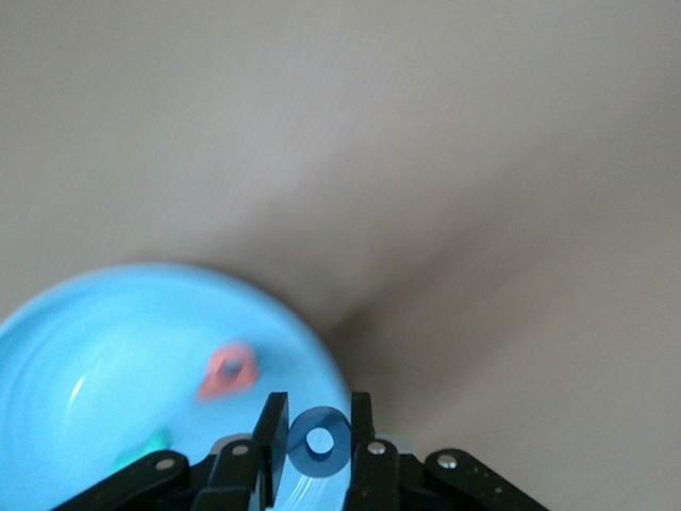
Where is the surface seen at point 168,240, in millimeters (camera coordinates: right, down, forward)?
(-94, -11, 221)

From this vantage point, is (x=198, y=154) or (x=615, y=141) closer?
(x=198, y=154)

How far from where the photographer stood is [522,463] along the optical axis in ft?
0.851

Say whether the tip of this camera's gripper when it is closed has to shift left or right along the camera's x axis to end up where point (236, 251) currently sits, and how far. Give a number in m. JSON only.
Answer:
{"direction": "left", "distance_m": 0.048}

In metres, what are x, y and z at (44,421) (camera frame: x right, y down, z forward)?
(-0.161, 0.086, 0.220)

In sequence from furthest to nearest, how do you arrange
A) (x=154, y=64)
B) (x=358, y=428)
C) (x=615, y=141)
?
1. (x=615, y=141)
2. (x=154, y=64)
3. (x=358, y=428)

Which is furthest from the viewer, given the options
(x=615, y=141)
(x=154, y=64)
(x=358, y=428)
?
(x=615, y=141)

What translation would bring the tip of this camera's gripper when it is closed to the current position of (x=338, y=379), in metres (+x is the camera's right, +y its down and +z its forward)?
(0.007, 0.008, 0.077)

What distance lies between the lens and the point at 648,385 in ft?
0.855

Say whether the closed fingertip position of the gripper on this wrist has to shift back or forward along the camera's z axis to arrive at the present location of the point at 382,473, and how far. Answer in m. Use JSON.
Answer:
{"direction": "back", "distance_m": 0.060}

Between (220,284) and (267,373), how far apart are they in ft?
0.189

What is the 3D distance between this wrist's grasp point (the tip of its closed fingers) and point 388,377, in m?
0.089

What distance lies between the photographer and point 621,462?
0.266 metres

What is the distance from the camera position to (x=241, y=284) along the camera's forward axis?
229mm

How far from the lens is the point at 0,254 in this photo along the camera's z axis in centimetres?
21.4

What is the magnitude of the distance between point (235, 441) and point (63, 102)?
0.192 meters

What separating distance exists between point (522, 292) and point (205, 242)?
0.606ft

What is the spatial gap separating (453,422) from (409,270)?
0.324 feet

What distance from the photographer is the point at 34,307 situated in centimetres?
19.9

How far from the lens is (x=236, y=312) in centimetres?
21.9

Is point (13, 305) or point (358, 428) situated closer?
point (358, 428)

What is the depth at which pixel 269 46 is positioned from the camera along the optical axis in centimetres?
21.1

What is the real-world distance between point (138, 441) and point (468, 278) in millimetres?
208

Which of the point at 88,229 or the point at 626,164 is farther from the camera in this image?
the point at 626,164

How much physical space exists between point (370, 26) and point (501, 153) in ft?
0.326

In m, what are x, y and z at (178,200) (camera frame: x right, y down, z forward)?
(-0.088, -0.032, 0.218)

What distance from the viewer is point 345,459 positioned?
15.0cm
